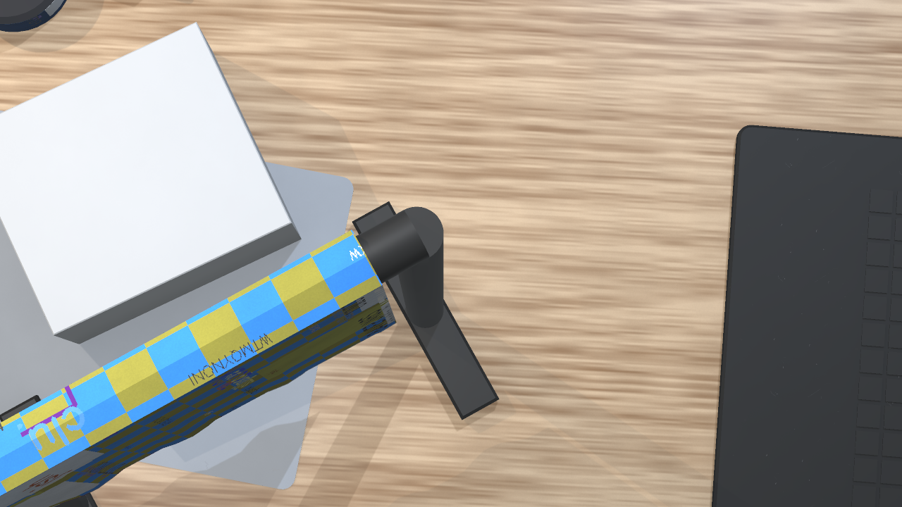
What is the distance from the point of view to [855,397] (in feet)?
4.61

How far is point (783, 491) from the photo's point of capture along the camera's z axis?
1.40m

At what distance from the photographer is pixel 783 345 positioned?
1.41m

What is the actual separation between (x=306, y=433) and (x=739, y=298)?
1.048 feet

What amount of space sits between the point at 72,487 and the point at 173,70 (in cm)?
38.4

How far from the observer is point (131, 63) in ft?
4.41

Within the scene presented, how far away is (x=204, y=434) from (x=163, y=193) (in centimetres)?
18.5

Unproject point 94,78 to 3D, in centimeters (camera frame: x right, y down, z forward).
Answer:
(-23.8, -11.7, 134.2)

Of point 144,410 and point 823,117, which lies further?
point 823,117

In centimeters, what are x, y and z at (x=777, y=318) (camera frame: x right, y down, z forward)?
(23.0, 4.6, 141.1)

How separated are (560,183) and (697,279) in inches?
4.69

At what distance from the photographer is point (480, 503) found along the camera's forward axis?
4.621ft

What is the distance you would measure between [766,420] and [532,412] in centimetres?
16.4

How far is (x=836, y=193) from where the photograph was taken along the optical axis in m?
1.42

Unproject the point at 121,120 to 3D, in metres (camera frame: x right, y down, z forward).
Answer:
(-0.220, -0.089, 1.339)

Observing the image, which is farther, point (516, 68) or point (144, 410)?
point (516, 68)

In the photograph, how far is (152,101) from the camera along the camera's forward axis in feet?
4.40

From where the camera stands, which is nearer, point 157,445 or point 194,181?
point 157,445

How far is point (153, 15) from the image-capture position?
1.45 metres

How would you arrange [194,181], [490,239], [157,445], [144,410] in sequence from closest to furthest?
[144,410] → [157,445] → [194,181] → [490,239]

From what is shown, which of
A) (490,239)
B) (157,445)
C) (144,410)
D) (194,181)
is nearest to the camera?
(144,410)

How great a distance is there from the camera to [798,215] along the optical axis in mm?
1419

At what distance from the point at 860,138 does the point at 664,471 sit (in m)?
0.27
